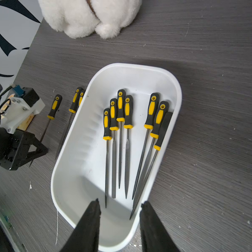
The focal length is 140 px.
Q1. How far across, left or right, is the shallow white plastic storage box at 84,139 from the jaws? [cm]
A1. left 7.4

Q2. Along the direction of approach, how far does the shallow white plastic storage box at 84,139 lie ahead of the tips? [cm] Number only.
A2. 17.3

